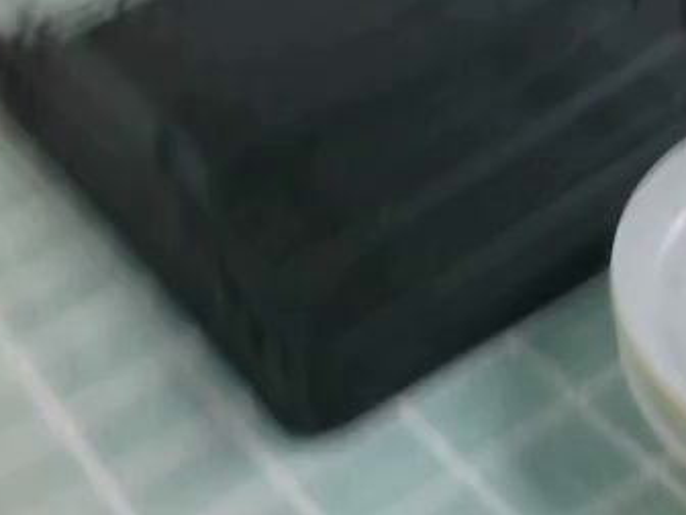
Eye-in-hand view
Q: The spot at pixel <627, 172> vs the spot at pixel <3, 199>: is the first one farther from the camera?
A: No
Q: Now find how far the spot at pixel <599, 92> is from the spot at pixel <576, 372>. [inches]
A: 5.5 in
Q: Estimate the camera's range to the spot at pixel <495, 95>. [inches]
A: 20.2 in
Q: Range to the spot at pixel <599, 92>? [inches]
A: 19.5 in
